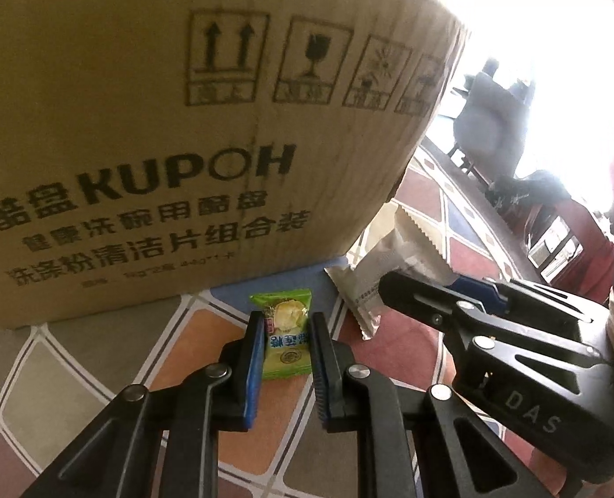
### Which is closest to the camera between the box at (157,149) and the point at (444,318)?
the box at (157,149)

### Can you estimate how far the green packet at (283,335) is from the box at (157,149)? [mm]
88mm

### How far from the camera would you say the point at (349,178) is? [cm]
10.1cm

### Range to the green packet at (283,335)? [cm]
11.3cm

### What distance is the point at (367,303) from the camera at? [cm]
14.2cm

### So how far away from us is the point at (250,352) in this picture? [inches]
3.4in

